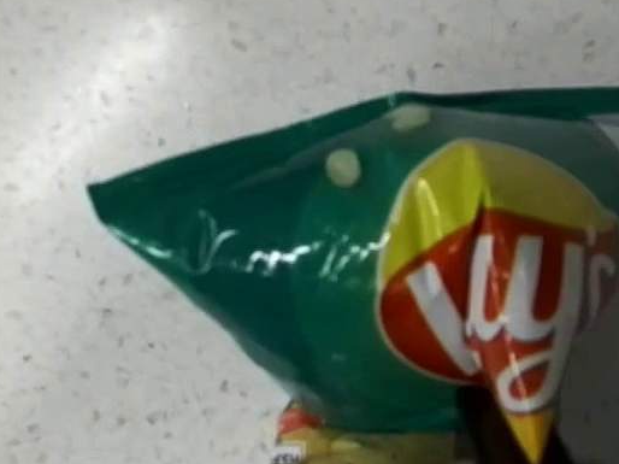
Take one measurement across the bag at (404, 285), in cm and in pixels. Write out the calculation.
Real size ≈ 5.8 cm
Edges: (399, 94), (409, 434)
Apparent size = √((409 - 399)² + (434 - 94)²) = 340 px
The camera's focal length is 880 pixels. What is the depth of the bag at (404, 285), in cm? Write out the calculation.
Distance from the camera = focal length · real size / apparent size = 880 · 5.8 / 340 = 15.0 cm
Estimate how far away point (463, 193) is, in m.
0.132
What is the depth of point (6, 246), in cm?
22.4
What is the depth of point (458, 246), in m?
0.133
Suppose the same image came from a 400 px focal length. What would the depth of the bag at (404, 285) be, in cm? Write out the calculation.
Distance from the camera = focal length · real size / apparent size = 400 · 5.8 / 340 = 6.8 cm
